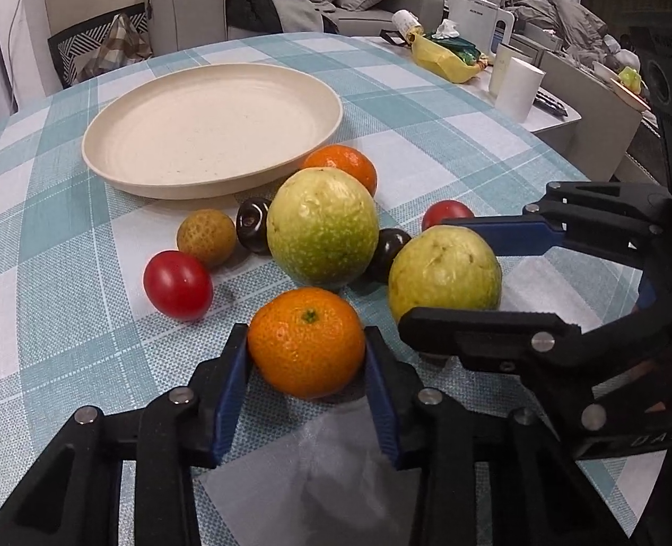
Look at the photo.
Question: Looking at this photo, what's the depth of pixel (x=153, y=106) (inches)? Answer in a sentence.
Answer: Pixel (x=153, y=106) is at a depth of 9.0in.

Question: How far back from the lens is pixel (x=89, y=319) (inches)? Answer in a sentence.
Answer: The range from the camera to pixel (x=89, y=319) is 4.9in.

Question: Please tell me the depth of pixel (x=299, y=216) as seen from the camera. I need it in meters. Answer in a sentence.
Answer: The range from the camera to pixel (x=299, y=216) is 0.118m.

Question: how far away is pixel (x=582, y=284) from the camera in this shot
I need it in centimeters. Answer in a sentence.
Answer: From the viewpoint of this photo, pixel (x=582, y=284) is 18.0cm away.

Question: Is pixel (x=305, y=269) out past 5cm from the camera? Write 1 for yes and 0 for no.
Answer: 1

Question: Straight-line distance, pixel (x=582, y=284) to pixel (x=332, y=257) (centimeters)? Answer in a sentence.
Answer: Pixel (x=582, y=284) and pixel (x=332, y=257) are 18.3cm apart.

